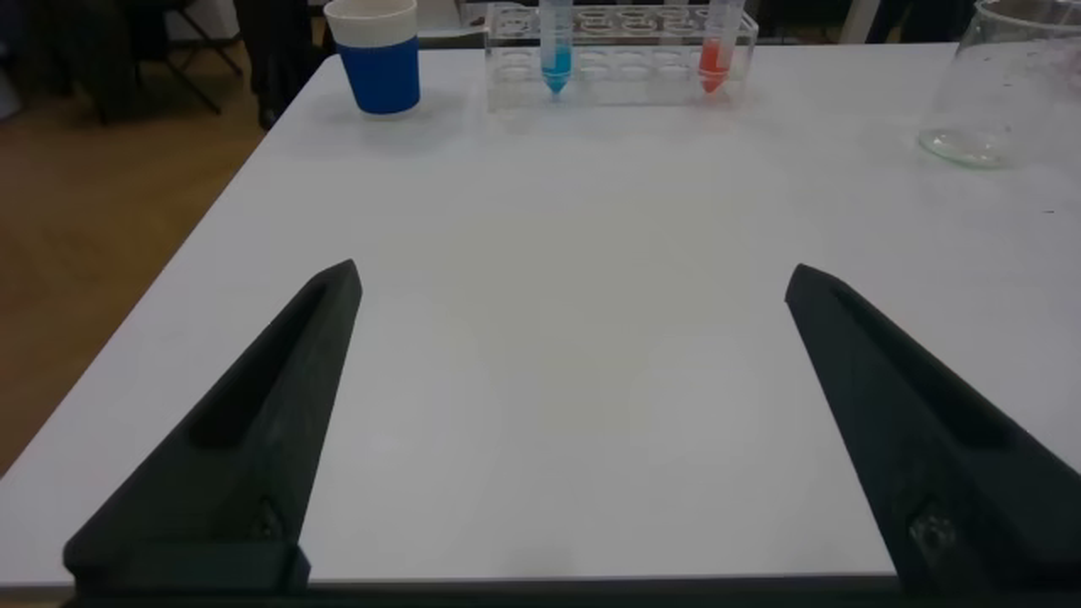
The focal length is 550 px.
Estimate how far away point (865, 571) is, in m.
0.21
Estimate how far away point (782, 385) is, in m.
0.28
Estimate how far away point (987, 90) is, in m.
0.39
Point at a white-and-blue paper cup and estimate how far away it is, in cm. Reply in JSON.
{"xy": [374, 24], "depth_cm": 43.7}
